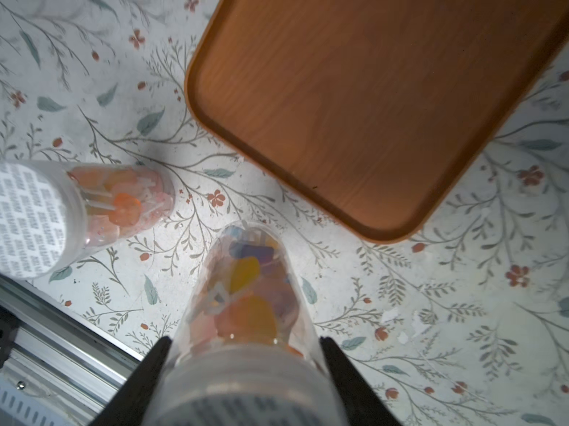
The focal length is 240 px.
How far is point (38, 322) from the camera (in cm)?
27.2
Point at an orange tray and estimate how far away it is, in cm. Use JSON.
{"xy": [360, 95], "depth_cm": 19.2}
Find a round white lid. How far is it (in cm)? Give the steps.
Location: (16, 209)
Edge pixels: (15, 277), (18, 162)
Size in the image = sqrt((18 - 15)**2 + (277 - 162)**2) = 115 px
Actual size ~ 5.2 cm
Depth = focal length * actual size / size in the image = 240 * 5.2 / 115 = 10.9 cm
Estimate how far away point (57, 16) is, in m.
0.219
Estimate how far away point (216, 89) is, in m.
0.206
